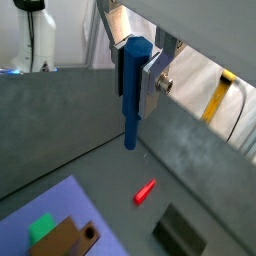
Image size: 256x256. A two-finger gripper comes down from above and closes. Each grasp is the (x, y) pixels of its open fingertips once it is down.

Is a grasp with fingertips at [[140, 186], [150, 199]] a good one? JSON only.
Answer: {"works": true}

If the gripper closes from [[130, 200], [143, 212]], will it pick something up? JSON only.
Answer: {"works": false, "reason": "slips"}

